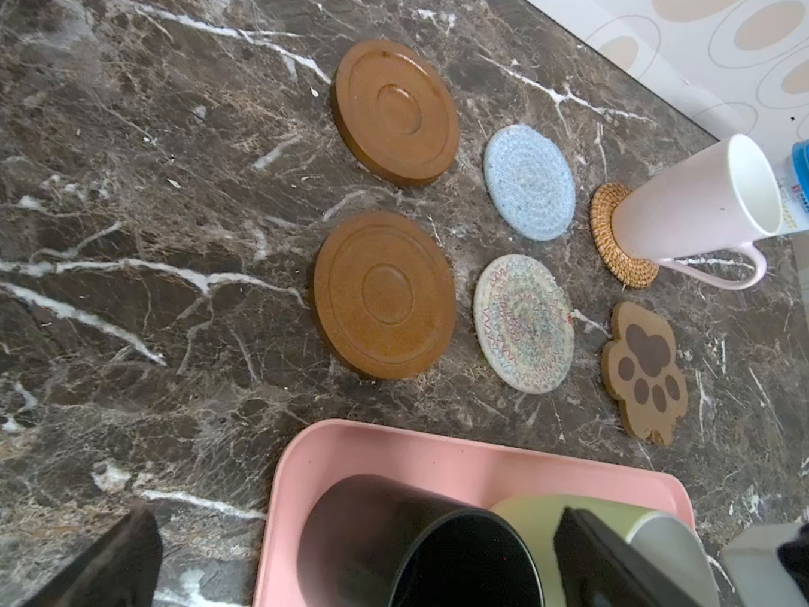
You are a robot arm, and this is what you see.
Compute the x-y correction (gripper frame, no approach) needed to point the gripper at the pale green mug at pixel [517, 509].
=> 10.2 cm right / 13.8 cm down
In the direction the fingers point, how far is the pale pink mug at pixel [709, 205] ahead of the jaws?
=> roughly 25.7 cm
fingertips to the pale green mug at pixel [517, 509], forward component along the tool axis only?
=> roughly 11.3 cm
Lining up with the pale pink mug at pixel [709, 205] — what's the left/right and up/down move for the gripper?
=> 27.9 cm right / 1.0 cm up
